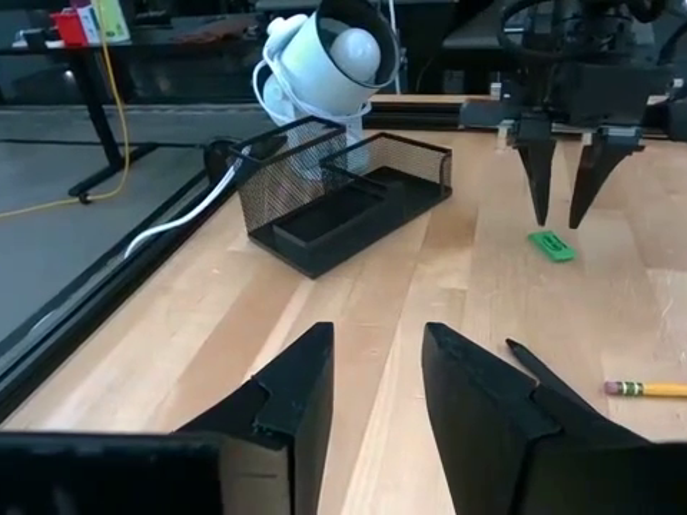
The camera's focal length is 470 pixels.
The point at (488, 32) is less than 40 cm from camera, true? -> No
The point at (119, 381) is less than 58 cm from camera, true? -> Yes
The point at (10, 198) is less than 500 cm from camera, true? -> Yes
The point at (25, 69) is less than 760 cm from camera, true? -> Yes
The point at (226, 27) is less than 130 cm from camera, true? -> No
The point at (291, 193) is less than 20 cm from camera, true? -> No
